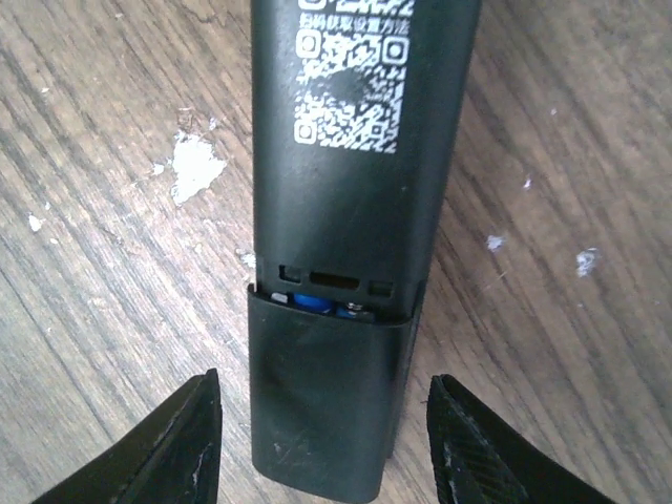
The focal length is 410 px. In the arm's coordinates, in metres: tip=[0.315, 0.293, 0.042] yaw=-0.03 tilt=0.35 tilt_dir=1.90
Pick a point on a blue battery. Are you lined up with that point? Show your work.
Blue battery: pixel (320, 305)
Spot straight below the gripper: (340, 399)
Gap right in the image ≈ -0.005 m
Gap up in the image ≈ 0.023 m
Image right, in the arm's axes = (cos(yaw), sin(yaw)) = (cos(-0.03), sin(-0.03)) = (1.000, -0.030)
Image up, in the arm's axes = (-sin(yaw), cos(yaw)) = (0.030, 1.000)
Move = gap right × image right + gap up × image up = -0.005 × (1.000, -0.030) + 0.023 × (0.030, 1.000) = (-0.004, 0.023) m
New position = tip + move = (0.315, 0.293) + (-0.004, 0.023) = (0.311, 0.316) m
Length of the move = √((-0.004)² + 0.023²) = 0.023 m
Lined up (within 0.02 m)? 0.023 ≥ 0.02, so no
